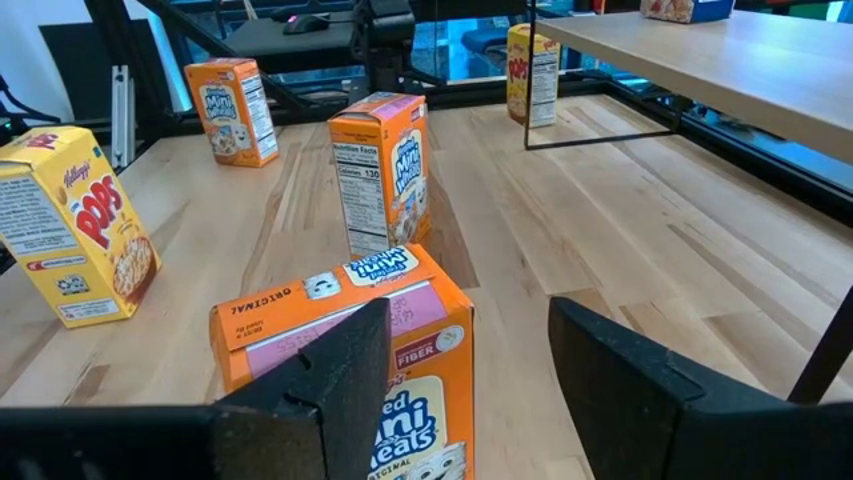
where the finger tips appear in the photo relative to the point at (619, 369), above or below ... above
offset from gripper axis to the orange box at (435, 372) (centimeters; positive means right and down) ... -1, 3
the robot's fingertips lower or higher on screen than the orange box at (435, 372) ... higher
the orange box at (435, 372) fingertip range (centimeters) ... 4
